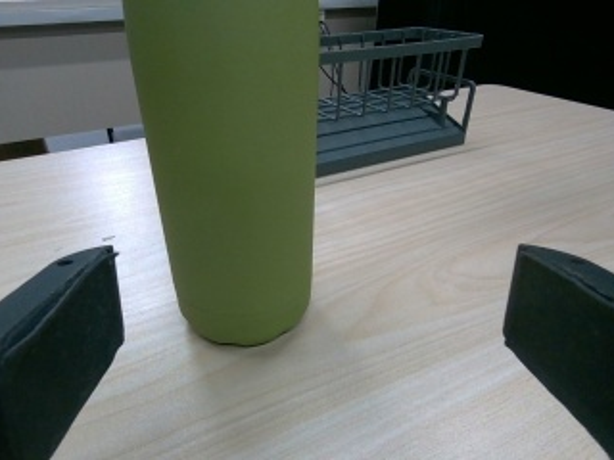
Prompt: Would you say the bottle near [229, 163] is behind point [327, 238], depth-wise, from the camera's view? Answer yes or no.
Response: No.

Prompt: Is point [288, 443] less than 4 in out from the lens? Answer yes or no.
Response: No.

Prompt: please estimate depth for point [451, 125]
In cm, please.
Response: 44.5 cm.

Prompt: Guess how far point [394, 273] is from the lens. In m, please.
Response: 0.255 m.

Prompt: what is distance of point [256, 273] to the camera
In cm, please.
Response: 17.9 cm.

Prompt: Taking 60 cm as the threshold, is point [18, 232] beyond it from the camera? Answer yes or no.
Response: No.

